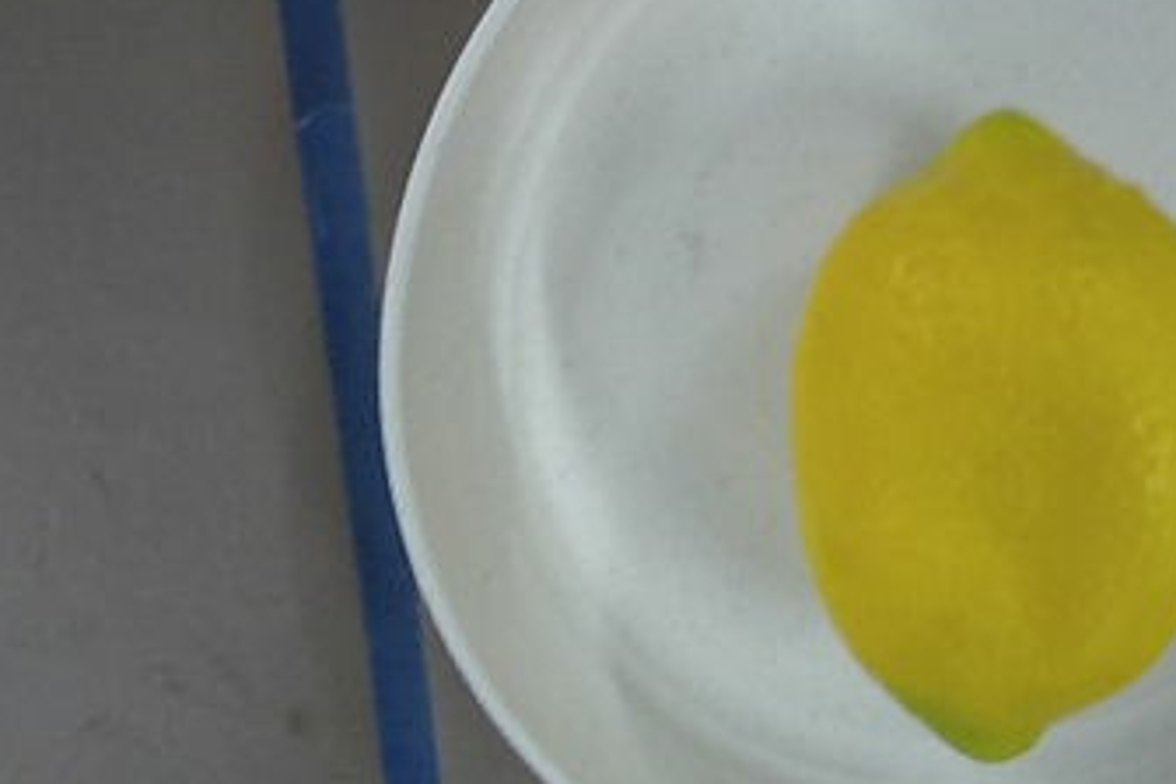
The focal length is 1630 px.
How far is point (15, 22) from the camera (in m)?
0.262
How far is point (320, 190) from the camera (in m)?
0.269
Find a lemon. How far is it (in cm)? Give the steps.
Location: (1013, 379)
Edge pixels: (849, 225), (1171, 640)
Apparent size = sqrt((1171 - 849)^2 + (640 - 225)^2) = 525 px
Physical size ≈ 7.2 cm
Depth = focal length * physical size / apparent size = 1630 * 7.2 / 525 = 22.4 cm
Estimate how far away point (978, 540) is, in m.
0.217
